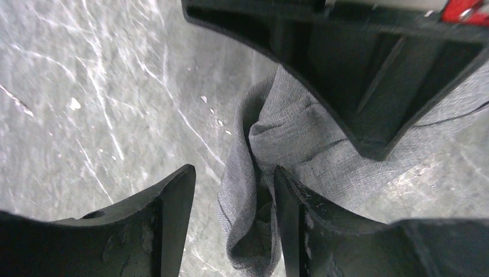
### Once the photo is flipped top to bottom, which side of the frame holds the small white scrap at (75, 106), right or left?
Left

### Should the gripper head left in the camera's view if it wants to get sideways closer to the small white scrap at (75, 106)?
Yes

